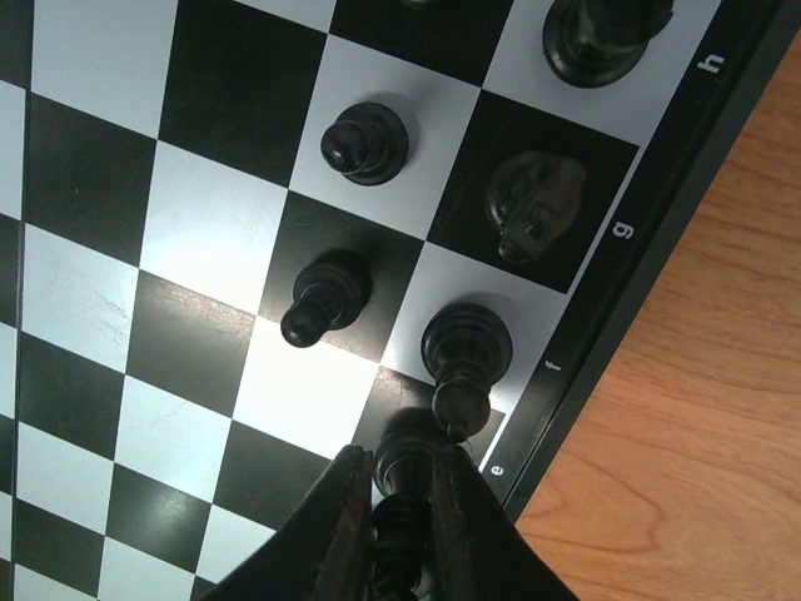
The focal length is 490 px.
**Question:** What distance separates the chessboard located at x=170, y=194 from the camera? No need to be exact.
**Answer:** about 0.11m

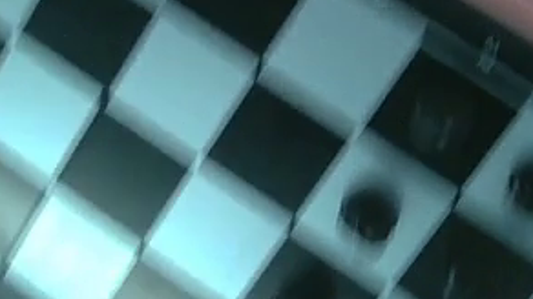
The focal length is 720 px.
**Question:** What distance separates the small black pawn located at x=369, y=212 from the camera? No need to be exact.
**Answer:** about 0.19m

